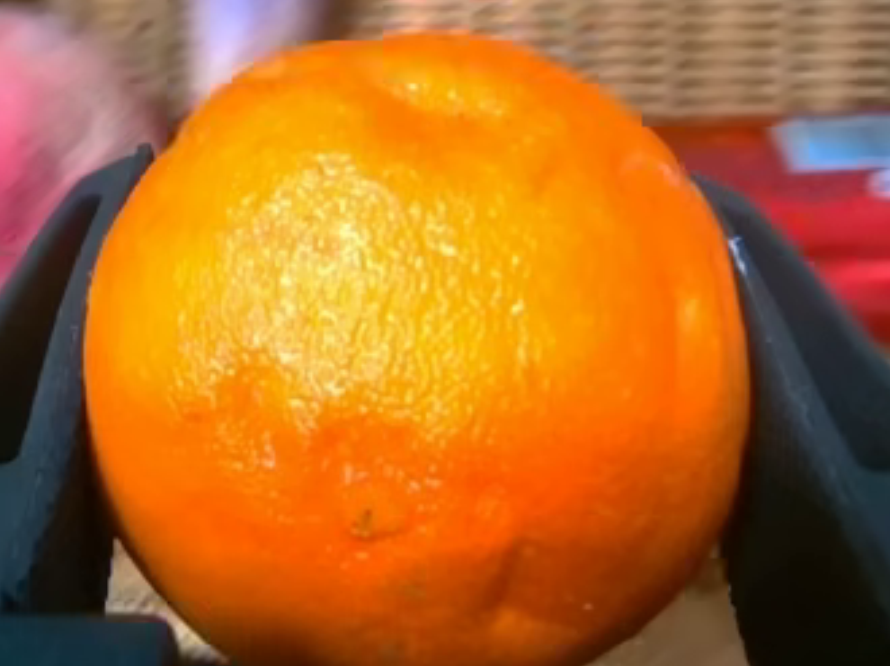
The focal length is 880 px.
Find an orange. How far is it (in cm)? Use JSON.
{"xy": [413, 359], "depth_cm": 7.4}
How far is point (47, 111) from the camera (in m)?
0.189
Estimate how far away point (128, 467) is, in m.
0.084
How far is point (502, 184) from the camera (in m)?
0.080
